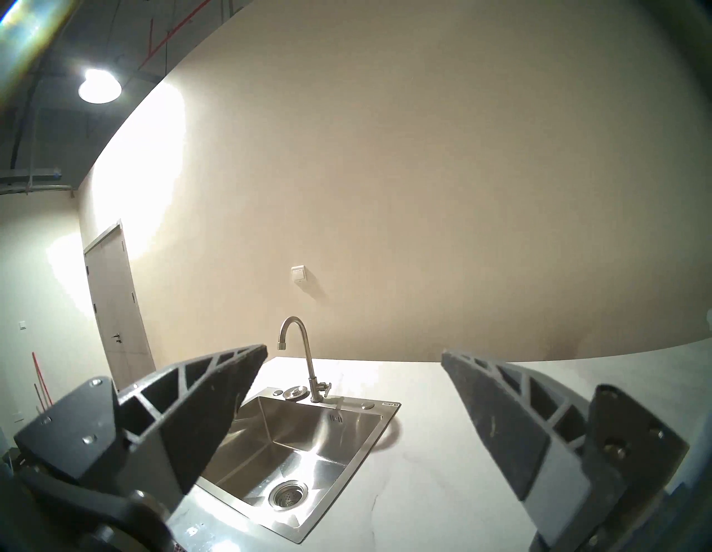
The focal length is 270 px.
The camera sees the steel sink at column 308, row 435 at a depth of 82.6 centimetres.
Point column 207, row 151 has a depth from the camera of 156.0 centimetres.
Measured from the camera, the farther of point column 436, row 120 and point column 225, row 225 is point column 225, row 225.
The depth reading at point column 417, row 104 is 103.8 centimetres.
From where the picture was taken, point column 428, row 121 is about 103.3 centimetres away.
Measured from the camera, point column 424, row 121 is 103.8 centimetres away.
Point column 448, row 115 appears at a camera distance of 99.9 centimetres.
